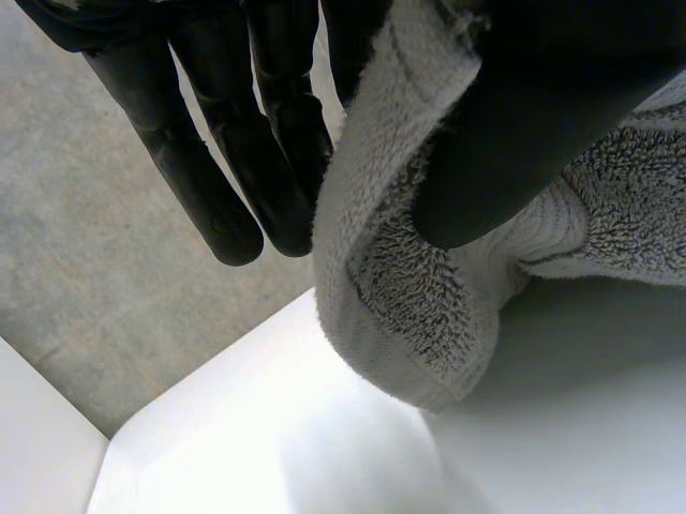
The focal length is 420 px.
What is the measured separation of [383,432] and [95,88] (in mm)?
513

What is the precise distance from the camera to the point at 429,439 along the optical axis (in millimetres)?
270

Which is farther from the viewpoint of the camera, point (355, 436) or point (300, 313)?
point (300, 313)

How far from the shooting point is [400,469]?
26.6 centimetres

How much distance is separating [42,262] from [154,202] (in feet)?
0.509

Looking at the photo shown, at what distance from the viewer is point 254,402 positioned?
17.49 inches

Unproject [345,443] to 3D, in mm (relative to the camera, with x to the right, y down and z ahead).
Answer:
(1, 139, 317)

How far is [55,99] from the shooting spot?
1.629ft

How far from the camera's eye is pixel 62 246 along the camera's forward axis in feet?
1.737

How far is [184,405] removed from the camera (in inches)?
20.85

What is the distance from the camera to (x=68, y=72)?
496 millimetres

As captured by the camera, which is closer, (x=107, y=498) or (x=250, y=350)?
(x=107, y=498)

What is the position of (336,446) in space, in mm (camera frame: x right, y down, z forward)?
(-6, 143, 322)

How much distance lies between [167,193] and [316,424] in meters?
0.371

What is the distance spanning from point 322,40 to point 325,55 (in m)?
0.020

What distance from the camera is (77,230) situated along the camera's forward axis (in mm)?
532

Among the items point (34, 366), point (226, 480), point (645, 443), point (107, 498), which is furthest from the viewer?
point (34, 366)

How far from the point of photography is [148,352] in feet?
1.929

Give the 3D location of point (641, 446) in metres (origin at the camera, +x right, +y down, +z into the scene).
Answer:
(0.133, 0.083, 0.187)

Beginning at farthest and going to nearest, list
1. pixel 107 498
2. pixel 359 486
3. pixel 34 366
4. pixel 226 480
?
pixel 34 366 > pixel 107 498 > pixel 226 480 > pixel 359 486

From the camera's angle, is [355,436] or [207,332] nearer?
[355,436]

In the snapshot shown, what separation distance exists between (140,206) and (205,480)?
1.153 feet

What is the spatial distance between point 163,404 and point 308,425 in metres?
0.303
